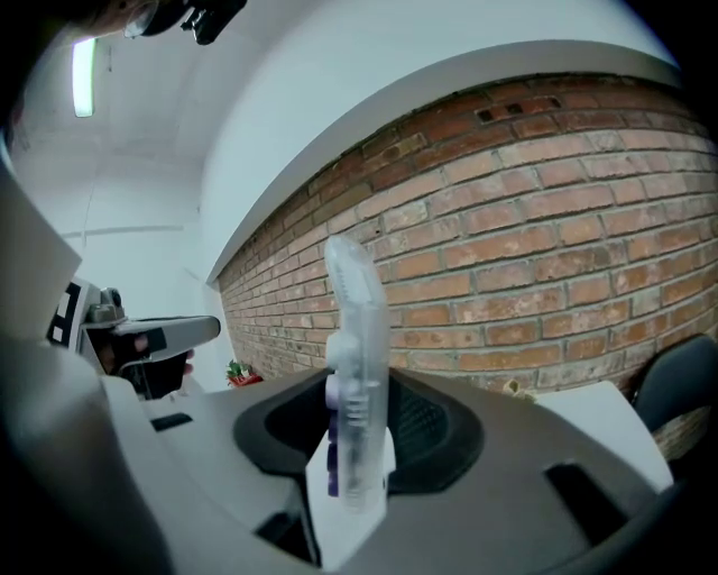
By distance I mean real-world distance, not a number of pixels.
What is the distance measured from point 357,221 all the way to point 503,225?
340 millimetres

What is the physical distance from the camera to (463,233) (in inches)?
11.84

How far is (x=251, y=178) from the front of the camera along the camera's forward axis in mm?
504

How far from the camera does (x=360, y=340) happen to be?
82 mm

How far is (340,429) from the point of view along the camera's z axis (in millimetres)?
78

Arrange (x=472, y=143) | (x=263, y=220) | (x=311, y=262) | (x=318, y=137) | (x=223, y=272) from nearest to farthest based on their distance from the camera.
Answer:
(x=472, y=143), (x=318, y=137), (x=311, y=262), (x=263, y=220), (x=223, y=272)

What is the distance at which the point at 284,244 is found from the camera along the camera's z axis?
26.00 inches

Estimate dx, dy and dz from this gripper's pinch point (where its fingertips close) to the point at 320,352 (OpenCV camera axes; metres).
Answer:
(-0.138, 0.198, 0.495)

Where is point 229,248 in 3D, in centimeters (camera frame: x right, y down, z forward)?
(-74.8, -20.9, 83.0)

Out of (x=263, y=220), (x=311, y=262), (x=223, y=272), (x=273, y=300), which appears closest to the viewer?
(x=311, y=262)

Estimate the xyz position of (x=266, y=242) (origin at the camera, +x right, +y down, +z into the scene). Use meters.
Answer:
(-0.450, -0.209, 0.753)

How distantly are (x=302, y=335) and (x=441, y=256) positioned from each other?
58.1cm

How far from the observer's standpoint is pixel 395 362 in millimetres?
422

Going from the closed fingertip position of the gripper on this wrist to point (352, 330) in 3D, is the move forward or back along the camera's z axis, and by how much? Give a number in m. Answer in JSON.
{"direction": "back", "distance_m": 0.023}

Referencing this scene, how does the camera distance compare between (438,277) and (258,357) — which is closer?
(438,277)

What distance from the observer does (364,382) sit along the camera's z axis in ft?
0.26

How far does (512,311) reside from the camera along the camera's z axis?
261 mm

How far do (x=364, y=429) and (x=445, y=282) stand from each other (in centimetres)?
32.5

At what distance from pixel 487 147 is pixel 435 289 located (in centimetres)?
32.4

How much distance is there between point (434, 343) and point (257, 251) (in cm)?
91.3

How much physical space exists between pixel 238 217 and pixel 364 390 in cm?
81.2

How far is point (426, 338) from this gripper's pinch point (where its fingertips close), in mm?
318

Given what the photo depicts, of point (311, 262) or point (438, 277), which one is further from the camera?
point (311, 262)

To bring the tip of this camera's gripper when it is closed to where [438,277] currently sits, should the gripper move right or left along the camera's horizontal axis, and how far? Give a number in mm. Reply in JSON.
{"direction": "right", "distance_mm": 175}

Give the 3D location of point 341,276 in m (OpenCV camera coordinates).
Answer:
(-0.009, -0.004, 0.088)

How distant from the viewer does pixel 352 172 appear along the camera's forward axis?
1.407 feet

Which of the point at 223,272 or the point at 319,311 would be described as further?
the point at 223,272
